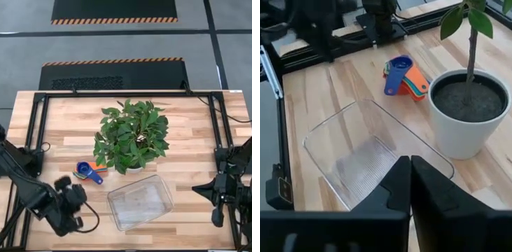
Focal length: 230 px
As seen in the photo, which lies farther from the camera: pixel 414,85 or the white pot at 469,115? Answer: pixel 414,85
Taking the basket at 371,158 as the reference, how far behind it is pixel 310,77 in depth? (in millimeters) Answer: 207
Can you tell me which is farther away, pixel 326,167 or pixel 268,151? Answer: pixel 268,151
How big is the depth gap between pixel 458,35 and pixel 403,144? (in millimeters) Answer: 244
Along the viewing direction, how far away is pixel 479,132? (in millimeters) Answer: 361
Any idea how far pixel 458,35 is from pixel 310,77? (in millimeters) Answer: 491
